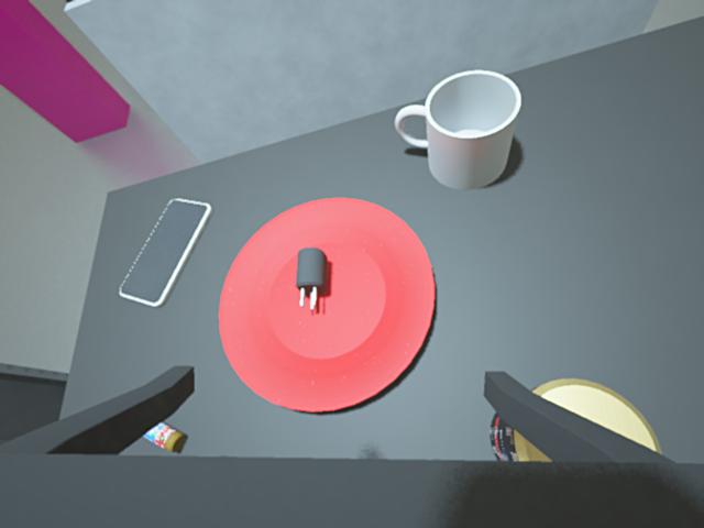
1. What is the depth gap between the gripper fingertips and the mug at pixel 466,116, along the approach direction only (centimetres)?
29.5
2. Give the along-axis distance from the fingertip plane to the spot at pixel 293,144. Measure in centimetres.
37.7
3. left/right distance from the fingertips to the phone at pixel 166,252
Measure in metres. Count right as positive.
-0.225
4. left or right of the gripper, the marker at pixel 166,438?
left
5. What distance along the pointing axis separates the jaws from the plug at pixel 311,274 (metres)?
0.221
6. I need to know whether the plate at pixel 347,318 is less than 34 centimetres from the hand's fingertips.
yep
